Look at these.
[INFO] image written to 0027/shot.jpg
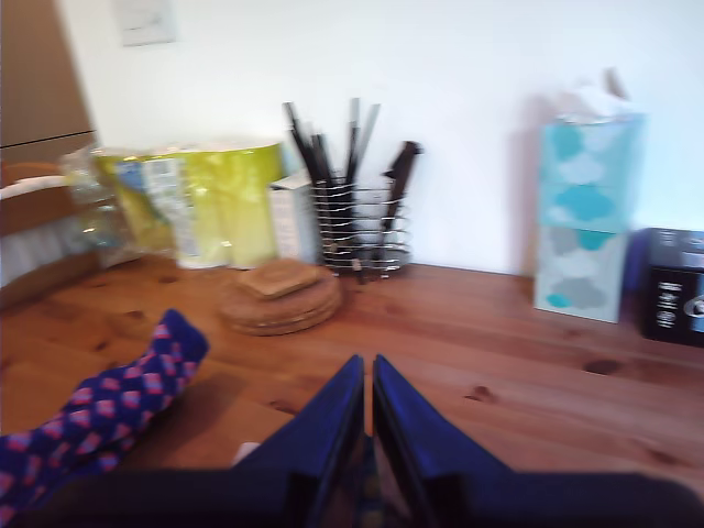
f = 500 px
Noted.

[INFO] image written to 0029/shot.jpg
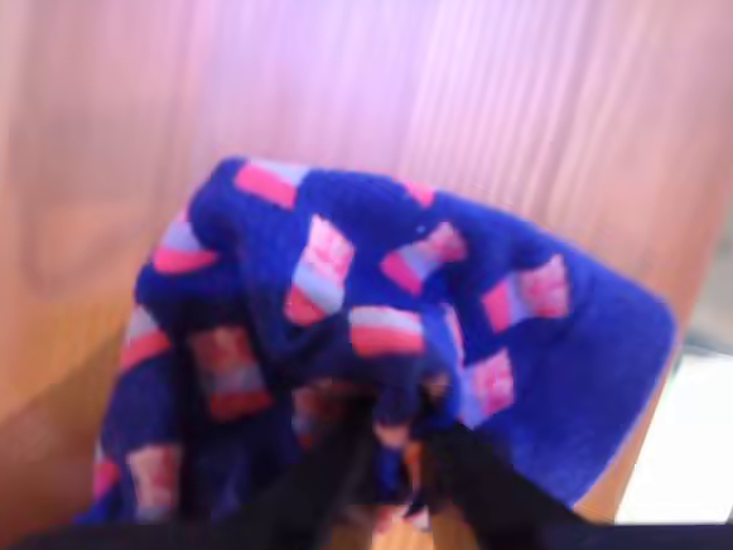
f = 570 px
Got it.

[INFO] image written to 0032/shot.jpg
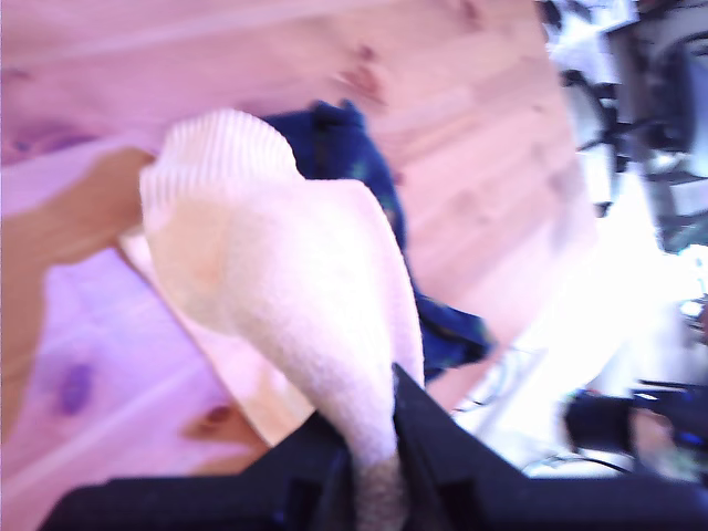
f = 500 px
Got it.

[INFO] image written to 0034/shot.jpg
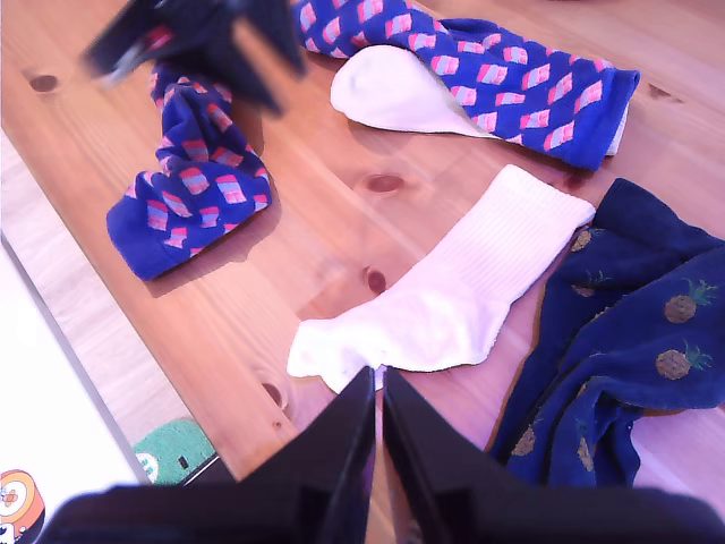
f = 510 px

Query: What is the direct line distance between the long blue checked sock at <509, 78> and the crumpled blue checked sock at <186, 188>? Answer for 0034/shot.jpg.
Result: 9.8 inches.
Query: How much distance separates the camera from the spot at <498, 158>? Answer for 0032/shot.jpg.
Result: 21.9 inches.
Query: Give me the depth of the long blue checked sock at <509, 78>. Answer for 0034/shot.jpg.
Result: 15.3 inches.
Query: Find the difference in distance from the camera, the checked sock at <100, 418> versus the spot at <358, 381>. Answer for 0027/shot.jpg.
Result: 13.0 inches.
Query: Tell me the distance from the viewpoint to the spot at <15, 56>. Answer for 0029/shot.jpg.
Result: 5.1 inches.
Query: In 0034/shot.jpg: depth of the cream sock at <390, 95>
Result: 15.4 inches.
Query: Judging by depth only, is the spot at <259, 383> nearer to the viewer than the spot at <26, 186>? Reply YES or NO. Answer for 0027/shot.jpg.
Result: YES.
